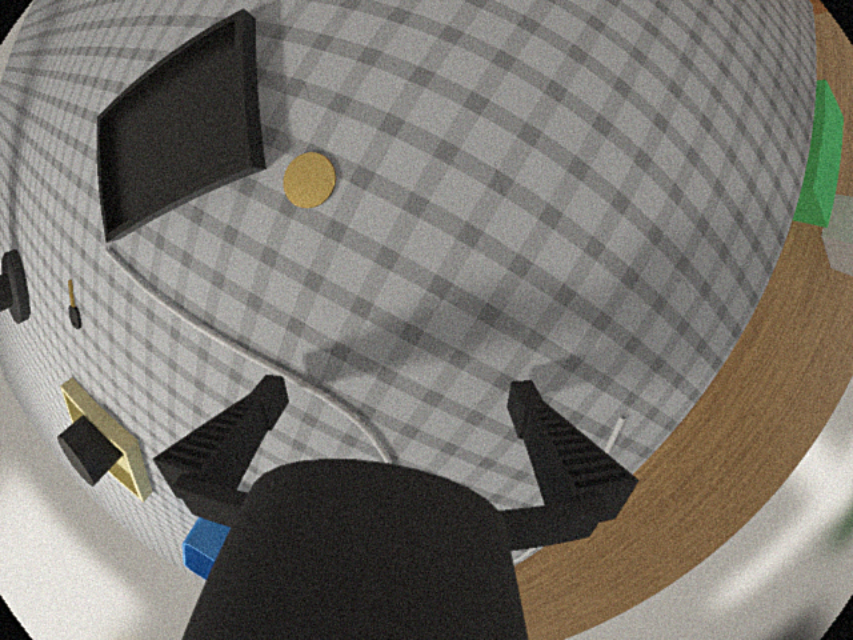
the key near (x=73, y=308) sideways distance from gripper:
left: 27 centimeters
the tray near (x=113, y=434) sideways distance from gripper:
left: 27 centimeters
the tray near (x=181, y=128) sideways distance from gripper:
left: 11 centimeters
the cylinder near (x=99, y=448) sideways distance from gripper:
left: 29 centimeters
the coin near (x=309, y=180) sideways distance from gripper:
left: 3 centimeters
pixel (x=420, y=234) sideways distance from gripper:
right: 1 centimeter
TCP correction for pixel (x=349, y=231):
left: 2 centimeters, then up: 7 centimeters
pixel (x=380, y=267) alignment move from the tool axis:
left: 0 centimeters, then up: 5 centimeters
